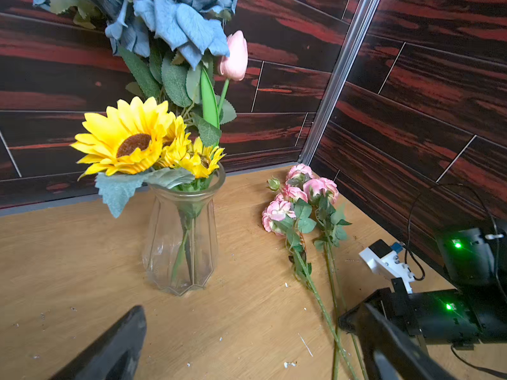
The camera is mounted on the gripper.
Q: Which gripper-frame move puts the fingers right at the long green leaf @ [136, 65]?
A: 10.9 centimeters left, 9.8 centimeters up, 18.0 centimeters forward
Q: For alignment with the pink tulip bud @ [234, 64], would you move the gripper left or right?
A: left
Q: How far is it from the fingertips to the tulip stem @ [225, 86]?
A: 22.7 centimeters
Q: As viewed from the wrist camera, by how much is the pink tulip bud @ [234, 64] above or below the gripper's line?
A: 10.0 centimeters up
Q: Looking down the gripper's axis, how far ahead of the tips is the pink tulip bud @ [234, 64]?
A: 20.3 centimeters
